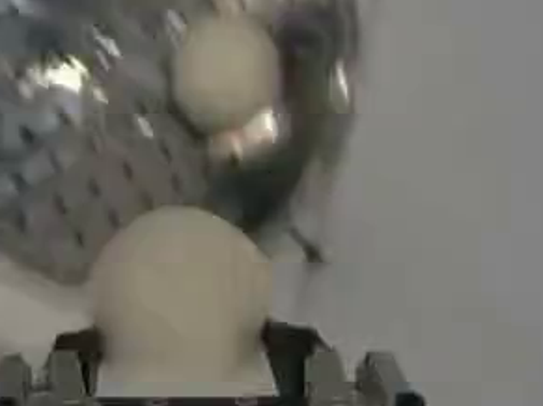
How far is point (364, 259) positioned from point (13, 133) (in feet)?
1.13

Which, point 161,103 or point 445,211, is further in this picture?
point 445,211

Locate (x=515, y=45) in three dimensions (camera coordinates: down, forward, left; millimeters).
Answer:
(-144, 607, -217)

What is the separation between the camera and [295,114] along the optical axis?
15.26 inches

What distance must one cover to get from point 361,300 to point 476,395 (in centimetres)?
12.0

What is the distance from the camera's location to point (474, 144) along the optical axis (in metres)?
0.59

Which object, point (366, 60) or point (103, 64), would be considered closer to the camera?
point (103, 64)

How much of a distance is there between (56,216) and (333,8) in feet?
0.70

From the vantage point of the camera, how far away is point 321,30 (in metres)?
0.40

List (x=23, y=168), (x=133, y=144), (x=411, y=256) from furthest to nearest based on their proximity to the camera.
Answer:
(x=411, y=256) > (x=133, y=144) > (x=23, y=168)

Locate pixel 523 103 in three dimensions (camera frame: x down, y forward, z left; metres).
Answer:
(-0.090, 0.603, -0.222)

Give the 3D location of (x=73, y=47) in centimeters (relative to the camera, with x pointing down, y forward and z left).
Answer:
(-9.4, 35.9, 12.0)

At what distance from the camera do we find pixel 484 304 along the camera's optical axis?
22.31 inches

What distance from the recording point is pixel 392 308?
1.830ft

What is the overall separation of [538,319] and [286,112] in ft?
1.10

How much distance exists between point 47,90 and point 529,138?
44.0cm

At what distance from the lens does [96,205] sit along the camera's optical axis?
363 mm

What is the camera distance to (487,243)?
578mm

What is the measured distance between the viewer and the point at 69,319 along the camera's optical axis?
0.963 ft

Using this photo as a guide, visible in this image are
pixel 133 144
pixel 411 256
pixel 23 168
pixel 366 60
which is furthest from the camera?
pixel 366 60

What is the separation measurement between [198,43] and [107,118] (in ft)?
0.24

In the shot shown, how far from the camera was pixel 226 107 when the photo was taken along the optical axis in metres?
0.38

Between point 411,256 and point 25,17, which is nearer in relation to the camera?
point 25,17
